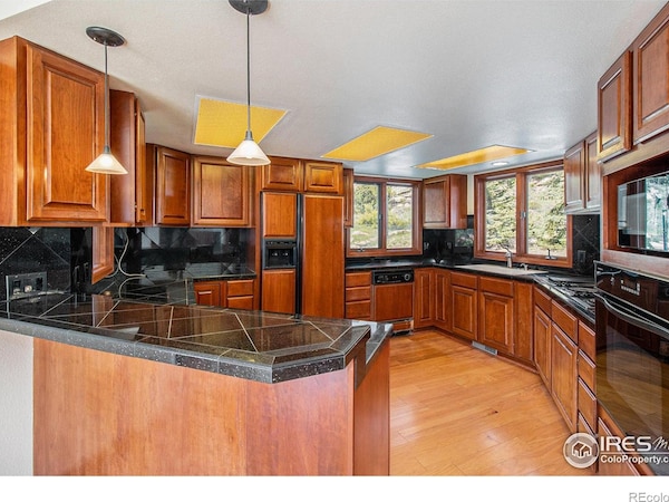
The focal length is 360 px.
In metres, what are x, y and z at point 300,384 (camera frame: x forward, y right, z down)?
(1.09, -0.10, 0.40)

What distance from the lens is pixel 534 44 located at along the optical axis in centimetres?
145

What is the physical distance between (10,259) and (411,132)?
2.49 metres

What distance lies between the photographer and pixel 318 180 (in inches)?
152

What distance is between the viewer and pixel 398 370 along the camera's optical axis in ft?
11.0

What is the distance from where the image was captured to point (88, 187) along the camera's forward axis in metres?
1.71

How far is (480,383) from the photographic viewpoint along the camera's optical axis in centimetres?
309

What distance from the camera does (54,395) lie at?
1.48 metres

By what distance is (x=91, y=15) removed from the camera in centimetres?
131

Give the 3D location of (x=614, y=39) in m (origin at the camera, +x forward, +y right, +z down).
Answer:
(1.41, 1.10, -0.83)

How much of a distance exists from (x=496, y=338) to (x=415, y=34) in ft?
10.4

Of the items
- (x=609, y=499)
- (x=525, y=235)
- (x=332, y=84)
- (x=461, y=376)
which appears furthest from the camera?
(x=525, y=235)

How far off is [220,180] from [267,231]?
716mm

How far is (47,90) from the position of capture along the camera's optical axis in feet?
5.03

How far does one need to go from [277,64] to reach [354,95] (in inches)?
20.6

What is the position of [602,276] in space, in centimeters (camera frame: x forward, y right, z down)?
(163, 122, 11)

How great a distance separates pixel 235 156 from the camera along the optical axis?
1.50 m

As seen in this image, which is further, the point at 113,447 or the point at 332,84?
the point at 332,84

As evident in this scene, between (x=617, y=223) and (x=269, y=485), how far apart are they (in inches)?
68.7

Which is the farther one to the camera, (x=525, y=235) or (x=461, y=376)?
(x=525, y=235)

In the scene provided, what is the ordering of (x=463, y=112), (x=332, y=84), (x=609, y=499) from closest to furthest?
(x=609, y=499)
(x=332, y=84)
(x=463, y=112)

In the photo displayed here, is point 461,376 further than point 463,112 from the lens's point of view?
Yes

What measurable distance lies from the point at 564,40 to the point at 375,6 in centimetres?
80
